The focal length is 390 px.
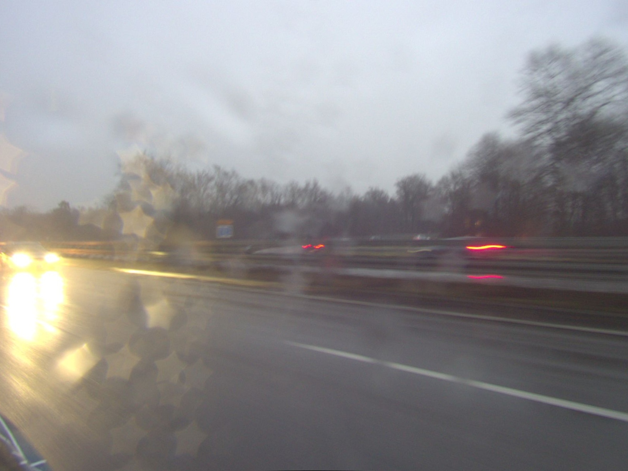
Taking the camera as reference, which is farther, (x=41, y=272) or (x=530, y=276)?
(x=41, y=272)

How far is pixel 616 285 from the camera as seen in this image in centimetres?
732

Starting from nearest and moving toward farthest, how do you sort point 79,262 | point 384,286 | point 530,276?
point 530,276, point 384,286, point 79,262

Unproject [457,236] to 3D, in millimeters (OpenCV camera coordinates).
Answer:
(3518, 25, 9596)

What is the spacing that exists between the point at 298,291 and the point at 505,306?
551 cm

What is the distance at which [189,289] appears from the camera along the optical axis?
11.8m

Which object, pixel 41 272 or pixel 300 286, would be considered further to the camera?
pixel 41 272

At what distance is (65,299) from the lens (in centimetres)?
1028

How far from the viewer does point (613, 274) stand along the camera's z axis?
7396 mm

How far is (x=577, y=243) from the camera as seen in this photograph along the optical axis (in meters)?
7.93

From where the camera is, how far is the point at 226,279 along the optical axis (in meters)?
14.0

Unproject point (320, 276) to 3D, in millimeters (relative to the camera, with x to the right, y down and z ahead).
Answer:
(230, 1306, 12819)

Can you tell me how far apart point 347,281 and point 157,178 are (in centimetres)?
6357

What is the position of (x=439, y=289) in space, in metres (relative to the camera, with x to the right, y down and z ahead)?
(2.97, 1.25, 9.31)

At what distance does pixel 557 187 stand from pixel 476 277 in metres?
37.2

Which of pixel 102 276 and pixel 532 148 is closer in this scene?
pixel 102 276

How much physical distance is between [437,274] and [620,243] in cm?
388

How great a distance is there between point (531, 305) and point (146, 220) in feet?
250

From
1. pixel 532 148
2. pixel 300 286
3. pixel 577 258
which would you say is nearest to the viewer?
pixel 577 258

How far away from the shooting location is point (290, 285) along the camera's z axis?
11.8m

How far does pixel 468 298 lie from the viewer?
8566mm

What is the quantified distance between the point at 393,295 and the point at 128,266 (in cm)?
1516

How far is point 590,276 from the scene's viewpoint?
25.1ft
